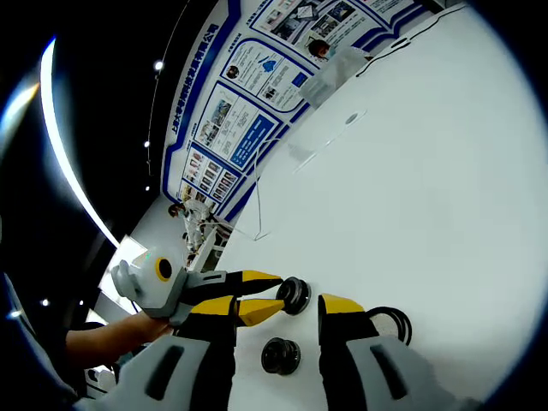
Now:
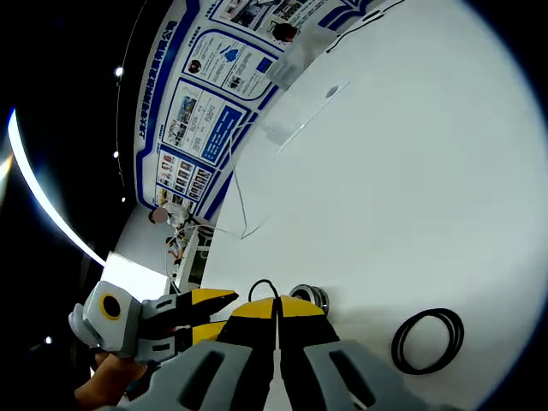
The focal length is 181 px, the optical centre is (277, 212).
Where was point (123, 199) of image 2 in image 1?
[147, 188]
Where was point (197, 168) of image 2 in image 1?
[224, 170]
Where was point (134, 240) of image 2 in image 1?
[150, 229]
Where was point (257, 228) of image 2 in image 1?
[269, 232]
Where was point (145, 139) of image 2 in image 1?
[177, 135]
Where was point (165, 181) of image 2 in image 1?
[191, 178]
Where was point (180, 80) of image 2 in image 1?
[217, 83]
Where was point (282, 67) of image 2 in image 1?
[315, 84]
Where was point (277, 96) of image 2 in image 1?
[308, 113]
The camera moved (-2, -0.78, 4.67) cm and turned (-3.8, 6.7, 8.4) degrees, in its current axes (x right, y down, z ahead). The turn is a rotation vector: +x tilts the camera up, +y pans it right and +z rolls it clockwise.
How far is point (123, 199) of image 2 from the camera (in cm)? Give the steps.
In image 1: (147, 188)
Lens distortion: too large to triangulate
Depth ~ 292.0 cm
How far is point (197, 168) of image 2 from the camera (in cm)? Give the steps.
In image 1: (224, 170)
Lens distortion: too large to triangulate
Depth ~ 278.2 cm
